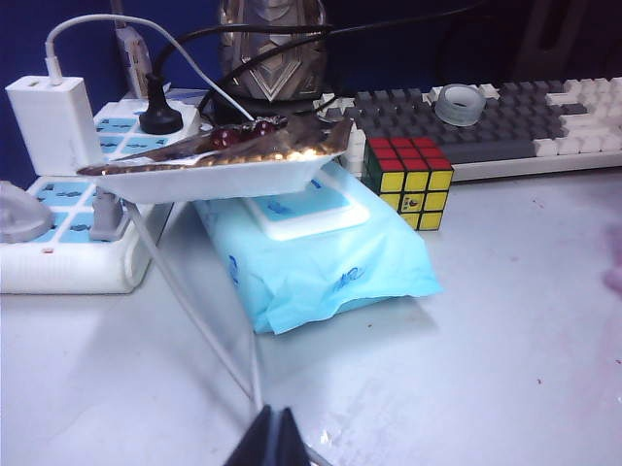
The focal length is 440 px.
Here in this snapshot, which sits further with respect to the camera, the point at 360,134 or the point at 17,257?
the point at 360,134

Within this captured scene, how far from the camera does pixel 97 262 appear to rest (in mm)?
273

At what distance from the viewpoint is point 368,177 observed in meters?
0.363

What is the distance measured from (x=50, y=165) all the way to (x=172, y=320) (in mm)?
174

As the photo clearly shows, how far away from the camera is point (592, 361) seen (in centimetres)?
25.7

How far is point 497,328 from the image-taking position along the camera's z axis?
0.275 m

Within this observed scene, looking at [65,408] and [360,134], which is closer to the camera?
[65,408]

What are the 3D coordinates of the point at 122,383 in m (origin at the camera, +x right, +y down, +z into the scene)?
(-0.104, 0.080, 0.236)

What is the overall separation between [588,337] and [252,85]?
0.386m

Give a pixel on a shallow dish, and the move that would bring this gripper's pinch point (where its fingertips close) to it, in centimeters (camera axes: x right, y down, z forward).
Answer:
(218,160), offset (-3.9, -7.3, 11.5)

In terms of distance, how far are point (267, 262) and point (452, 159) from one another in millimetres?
234

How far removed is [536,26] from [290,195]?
40.5cm

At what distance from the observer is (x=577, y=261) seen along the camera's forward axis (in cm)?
32.8

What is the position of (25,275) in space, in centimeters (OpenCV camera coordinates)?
(-18.1, 2.5, 27.4)

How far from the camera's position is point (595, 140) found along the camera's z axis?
1.392 feet

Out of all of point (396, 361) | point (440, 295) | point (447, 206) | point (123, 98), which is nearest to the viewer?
point (396, 361)

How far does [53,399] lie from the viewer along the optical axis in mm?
228

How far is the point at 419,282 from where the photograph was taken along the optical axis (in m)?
0.261
